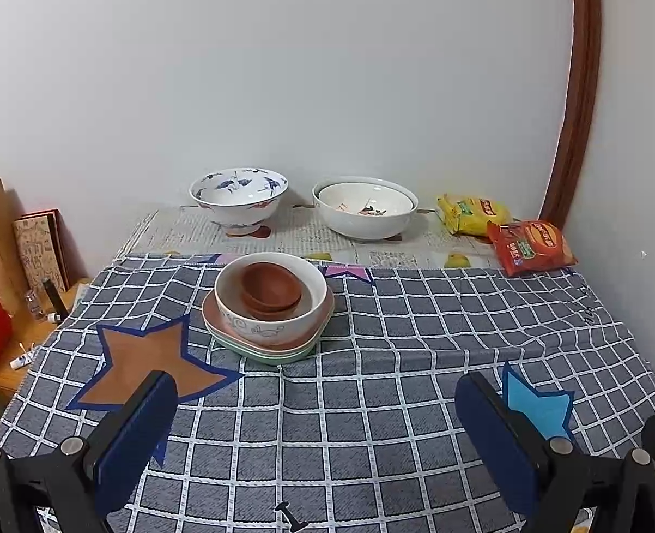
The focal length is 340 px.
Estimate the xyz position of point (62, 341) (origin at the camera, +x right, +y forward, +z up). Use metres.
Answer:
(-0.331, 0.316, -0.090)

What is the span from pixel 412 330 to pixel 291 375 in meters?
0.17

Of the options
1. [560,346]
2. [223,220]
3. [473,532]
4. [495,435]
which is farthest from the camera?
[223,220]

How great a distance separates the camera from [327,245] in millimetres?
578

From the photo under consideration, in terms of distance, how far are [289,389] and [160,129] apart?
58.2 cm

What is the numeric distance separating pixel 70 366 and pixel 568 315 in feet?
2.33

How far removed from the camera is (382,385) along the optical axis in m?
0.34

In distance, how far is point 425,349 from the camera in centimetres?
37.4

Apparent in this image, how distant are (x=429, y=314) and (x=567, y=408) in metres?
0.23

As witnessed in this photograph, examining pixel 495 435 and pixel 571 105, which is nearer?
pixel 495 435

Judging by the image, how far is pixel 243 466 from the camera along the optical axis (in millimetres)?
254

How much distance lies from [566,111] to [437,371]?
751 millimetres

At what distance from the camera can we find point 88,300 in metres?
0.41

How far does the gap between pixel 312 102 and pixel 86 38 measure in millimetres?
535

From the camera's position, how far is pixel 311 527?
212 mm

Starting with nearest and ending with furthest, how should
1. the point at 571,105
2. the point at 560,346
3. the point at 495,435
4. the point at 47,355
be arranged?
the point at 495,435
the point at 47,355
the point at 560,346
the point at 571,105

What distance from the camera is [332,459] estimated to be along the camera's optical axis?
0.27m

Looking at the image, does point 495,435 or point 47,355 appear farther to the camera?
point 47,355

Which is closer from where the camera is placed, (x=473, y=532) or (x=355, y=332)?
(x=473, y=532)

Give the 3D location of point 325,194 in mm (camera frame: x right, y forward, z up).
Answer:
(-4, 646, 140)

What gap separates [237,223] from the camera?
0.56 meters

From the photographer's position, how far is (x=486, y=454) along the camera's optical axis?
0.268 feet

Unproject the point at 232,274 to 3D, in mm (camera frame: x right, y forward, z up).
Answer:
(-108, 375, -9)
